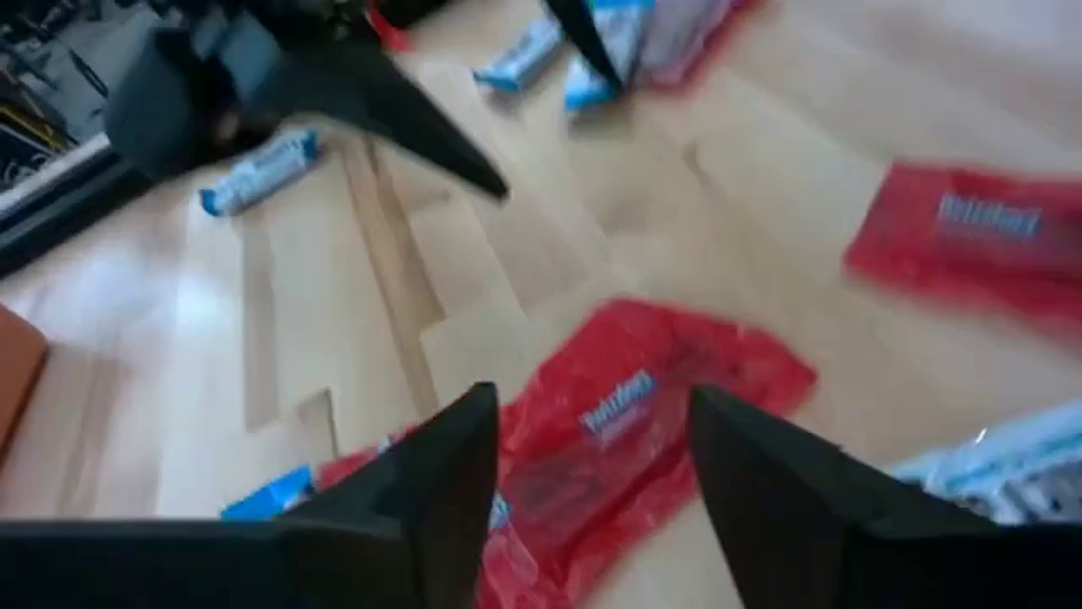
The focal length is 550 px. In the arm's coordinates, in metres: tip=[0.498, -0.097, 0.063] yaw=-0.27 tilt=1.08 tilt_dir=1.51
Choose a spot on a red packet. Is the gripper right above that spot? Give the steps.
Red packet: pixel (619, 415)
Going straight down, the gripper lands at: (660, 505)
Gap right in the picture ≈ -0.009 m
Gap up in the picture ≈ 0.028 m
Picture right, in the arm's axes = (cos(yaw), sin(yaw)) = (cos(-0.27), sin(-0.27)) = (0.964, -0.267)
Picture up, in the arm's axes = (-sin(yaw), cos(yaw)) = (0.267, 0.964)
Move = gap right · picture right + gap up · picture up = -0.009 · (0.964, -0.267) + 0.028 · (0.267, 0.964) = (-0.001, 0.029) m
Goal = tip + move = (0.498, -0.097) + (-0.001, 0.029) = (0.497, -0.068) m
Distance to move = √((-0.001)² + 0.029²) = 0.029 m
Lined up (within 0.02 m)? 0.029 ≥ 0.02, so no
